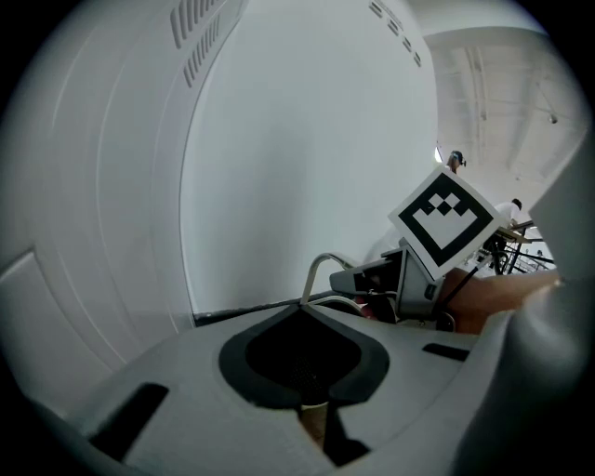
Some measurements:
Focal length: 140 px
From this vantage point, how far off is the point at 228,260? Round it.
0.29 m
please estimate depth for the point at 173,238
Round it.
0.19 m
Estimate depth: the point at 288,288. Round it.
0.41 m
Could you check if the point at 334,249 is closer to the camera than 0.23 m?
no
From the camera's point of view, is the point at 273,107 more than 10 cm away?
yes
